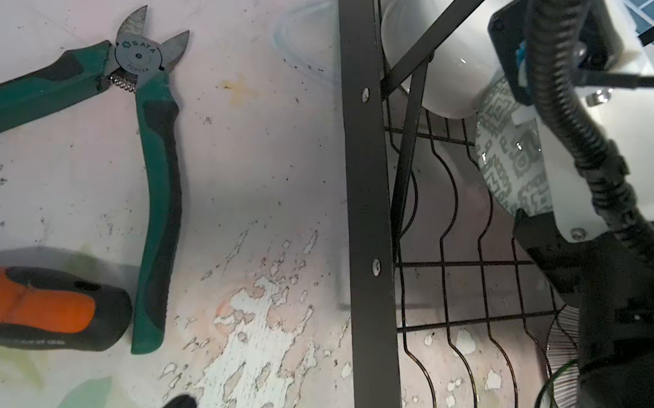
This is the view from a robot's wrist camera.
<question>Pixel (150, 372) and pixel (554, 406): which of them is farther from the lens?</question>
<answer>pixel (554, 406)</answer>
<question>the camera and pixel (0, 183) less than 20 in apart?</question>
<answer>yes</answer>
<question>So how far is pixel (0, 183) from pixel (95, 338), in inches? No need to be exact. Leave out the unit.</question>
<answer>3</answer>
